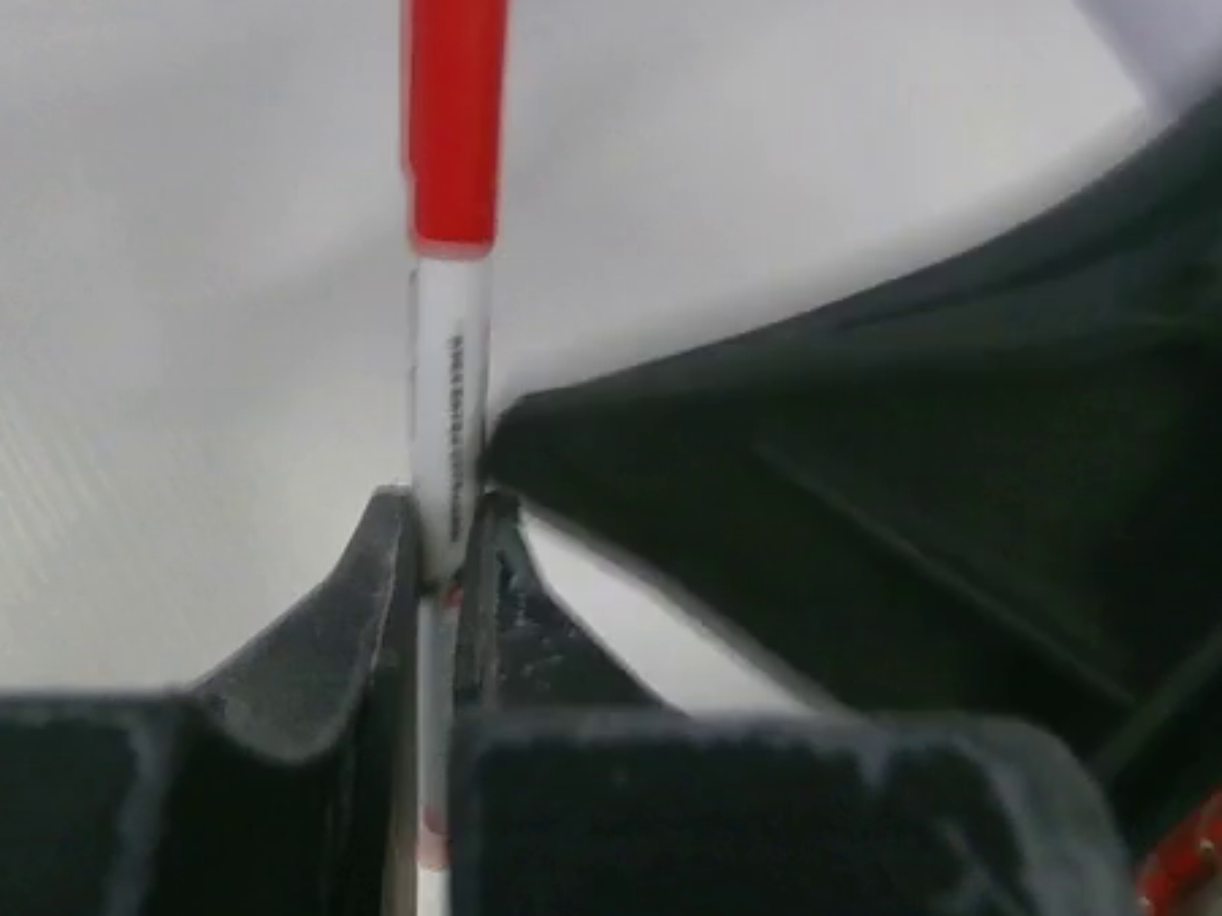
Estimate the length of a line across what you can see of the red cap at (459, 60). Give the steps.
Actual span ≈ 1.1 cm
Endpoints: (406, 57), (503, 63)
Span in the image = sqrt((503 - 406)^2 + (63 - 57)^2) = 97 px
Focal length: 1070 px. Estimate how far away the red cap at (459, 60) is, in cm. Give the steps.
Depth = focal length * actual span / span in the image = 1070 * 1.1 / 97 = 12.1 cm
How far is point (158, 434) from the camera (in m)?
0.274
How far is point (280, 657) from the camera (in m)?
0.089
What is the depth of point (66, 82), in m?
0.297
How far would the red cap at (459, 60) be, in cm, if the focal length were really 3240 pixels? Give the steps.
Depth = focal length * actual span / span in the image = 3240 * 1.1 / 97 = 36.7 cm
